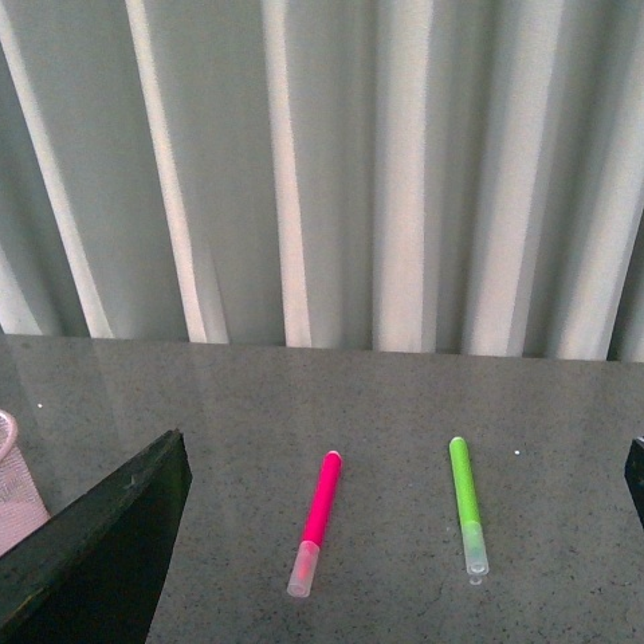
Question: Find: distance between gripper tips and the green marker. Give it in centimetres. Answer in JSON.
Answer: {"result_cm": 35.7}

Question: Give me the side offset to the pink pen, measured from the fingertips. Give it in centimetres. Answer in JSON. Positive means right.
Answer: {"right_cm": -3.3}

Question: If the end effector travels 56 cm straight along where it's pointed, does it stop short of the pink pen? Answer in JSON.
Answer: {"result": false}

